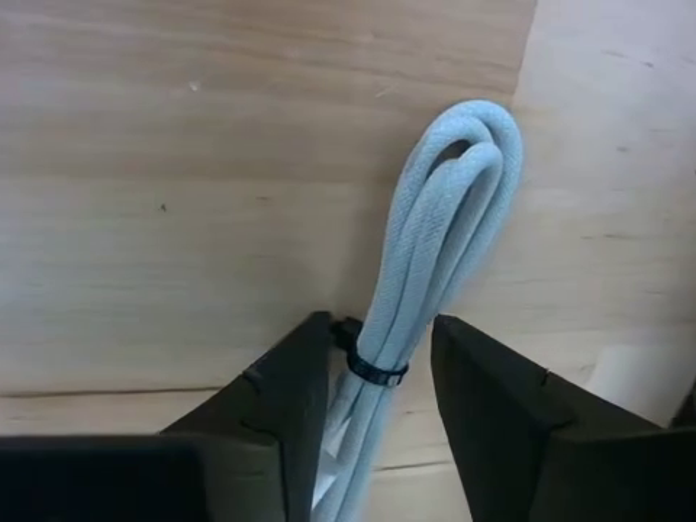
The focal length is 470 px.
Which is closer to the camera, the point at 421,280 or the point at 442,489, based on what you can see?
the point at 421,280

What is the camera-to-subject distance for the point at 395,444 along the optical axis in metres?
0.14

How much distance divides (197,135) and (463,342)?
62mm

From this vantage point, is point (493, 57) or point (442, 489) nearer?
point (493, 57)

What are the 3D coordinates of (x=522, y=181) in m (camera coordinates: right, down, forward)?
(0.037, -0.017, 0.100)

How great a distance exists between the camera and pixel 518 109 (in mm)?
92

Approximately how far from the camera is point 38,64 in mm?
73

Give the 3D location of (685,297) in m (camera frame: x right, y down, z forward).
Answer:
(0.090, 0.010, 0.126)

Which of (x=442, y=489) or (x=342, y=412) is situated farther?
(x=442, y=489)

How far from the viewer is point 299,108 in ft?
0.28

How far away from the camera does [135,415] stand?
11.4 centimetres

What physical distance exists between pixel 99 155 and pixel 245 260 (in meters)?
0.03

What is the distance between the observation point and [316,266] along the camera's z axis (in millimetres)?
101

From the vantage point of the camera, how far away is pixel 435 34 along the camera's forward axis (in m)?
0.08

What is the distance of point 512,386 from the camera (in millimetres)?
72

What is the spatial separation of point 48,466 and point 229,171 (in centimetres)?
6.3

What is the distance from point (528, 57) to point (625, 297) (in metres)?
0.07

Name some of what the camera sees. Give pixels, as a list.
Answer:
- pale grey looped cord (447, 218)
